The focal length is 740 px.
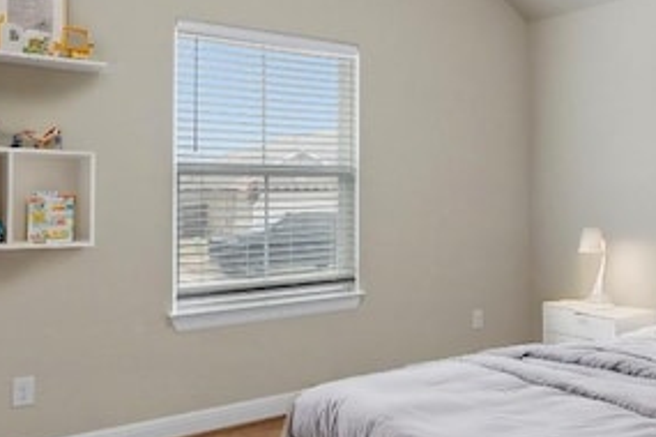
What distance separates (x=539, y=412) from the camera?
2051mm

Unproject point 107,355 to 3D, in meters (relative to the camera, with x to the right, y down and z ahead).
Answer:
(-0.94, 0.60, 3.59)

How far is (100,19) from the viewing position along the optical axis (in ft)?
11.4

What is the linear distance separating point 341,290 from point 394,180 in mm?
691

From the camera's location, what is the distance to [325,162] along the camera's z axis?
162 inches

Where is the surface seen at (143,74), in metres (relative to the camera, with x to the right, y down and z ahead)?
(-0.81, -0.66, 3.59)

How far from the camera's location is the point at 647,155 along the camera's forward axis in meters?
3.85

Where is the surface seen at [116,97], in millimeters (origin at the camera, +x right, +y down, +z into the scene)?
(-910, -546, 3538)

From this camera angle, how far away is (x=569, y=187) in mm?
4386

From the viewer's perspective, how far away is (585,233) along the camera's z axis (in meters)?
4.03

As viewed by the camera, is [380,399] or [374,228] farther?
[374,228]

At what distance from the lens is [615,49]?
401 centimetres

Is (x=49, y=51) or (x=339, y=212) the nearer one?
(x=49, y=51)

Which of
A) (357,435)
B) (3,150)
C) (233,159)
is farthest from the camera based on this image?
(233,159)

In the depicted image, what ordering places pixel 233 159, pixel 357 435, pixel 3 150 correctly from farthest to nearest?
pixel 233 159, pixel 3 150, pixel 357 435

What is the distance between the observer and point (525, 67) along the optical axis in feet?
15.3

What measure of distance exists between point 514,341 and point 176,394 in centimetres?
212

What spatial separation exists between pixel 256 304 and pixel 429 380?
1611 mm

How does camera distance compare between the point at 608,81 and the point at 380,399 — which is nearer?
the point at 380,399

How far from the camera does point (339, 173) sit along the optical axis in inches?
164

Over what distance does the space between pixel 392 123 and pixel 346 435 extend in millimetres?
2354

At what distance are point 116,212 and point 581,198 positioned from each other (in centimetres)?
256

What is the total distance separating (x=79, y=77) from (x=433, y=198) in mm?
1973
